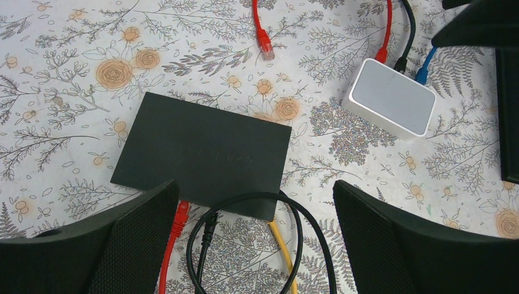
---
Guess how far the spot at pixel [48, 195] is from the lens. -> approx. 0.260 meters
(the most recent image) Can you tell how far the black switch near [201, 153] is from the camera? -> approx. 0.261 meters
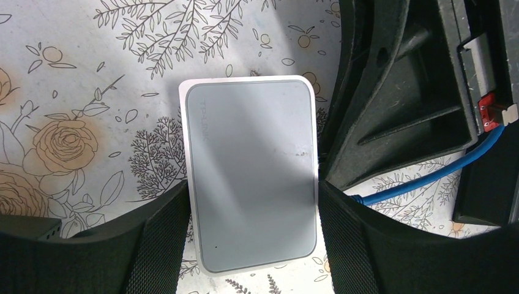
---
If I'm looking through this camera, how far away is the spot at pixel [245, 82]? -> approx. 0.132 meters
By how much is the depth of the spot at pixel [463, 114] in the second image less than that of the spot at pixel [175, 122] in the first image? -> 0.144 meters
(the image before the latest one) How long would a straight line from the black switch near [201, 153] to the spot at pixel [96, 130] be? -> approx. 0.124 meters
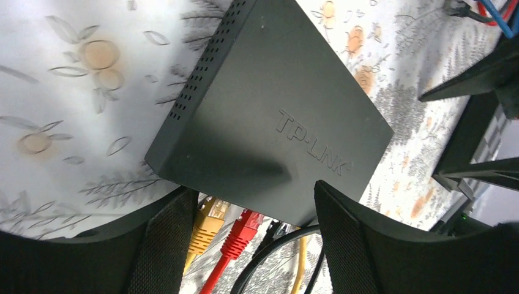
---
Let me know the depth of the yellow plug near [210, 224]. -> approx. 0.138 meters
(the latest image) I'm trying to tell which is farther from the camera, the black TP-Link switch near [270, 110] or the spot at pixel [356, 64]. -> the spot at pixel [356, 64]
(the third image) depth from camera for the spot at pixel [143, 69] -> approx. 0.116 meters
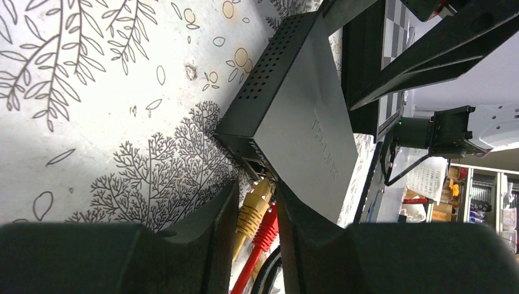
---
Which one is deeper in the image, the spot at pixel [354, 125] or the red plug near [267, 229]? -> the spot at pixel [354, 125]
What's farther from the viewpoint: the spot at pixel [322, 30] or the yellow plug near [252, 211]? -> the spot at pixel [322, 30]
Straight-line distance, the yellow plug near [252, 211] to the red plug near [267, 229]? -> approx. 0.026 meters
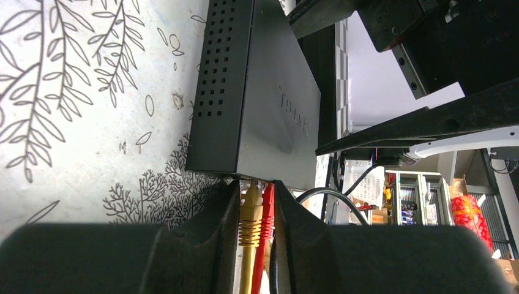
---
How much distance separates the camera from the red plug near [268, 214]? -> approx. 0.142 meters
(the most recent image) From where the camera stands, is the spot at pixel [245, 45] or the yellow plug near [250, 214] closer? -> the spot at pixel [245, 45]
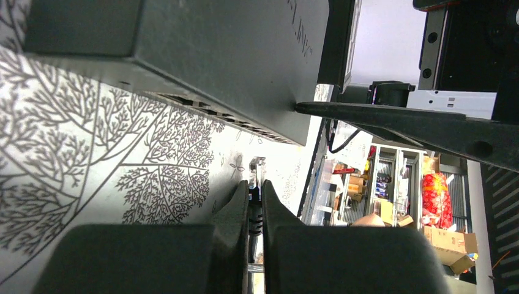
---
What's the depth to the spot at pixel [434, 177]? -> approx. 3.717 meters
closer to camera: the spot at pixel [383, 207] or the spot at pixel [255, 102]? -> the spot at pixel [255, 102]
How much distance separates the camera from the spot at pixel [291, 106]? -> approx. 0.129 meters
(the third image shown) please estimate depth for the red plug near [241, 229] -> approx. 0.153 meters
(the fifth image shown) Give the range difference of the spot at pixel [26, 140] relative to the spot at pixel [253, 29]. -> approx. -0.054 meters
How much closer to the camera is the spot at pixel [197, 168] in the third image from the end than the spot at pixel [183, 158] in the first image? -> 0.129 meters
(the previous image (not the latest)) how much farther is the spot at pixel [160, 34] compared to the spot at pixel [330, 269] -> approx. 0.060 meters
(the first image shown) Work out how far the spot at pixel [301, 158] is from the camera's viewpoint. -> approx. 0.306 meters
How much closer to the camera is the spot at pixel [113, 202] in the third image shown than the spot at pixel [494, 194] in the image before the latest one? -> 3.221 meters
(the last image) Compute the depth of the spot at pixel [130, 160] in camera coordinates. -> approx. 0.072 meters
